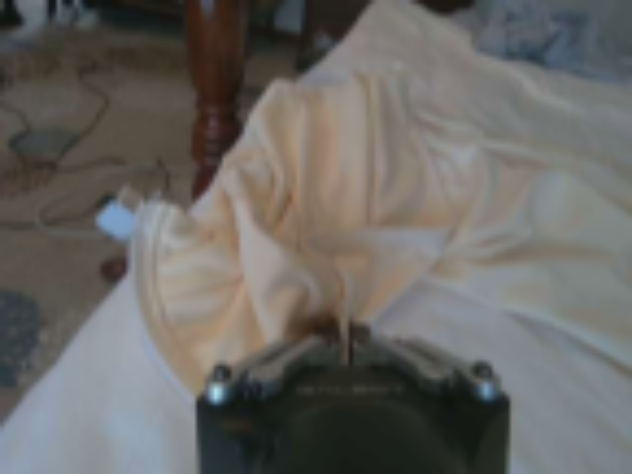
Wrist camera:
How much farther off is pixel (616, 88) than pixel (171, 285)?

approx. 62 cm

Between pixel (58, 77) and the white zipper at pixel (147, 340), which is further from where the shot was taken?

pixel (58, 77)

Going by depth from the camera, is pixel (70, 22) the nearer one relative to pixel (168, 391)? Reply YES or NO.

NO

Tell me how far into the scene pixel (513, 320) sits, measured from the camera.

approx. 27 cm

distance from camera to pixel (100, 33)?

approx. 276 cm

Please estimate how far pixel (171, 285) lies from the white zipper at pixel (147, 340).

approx. 4 cm

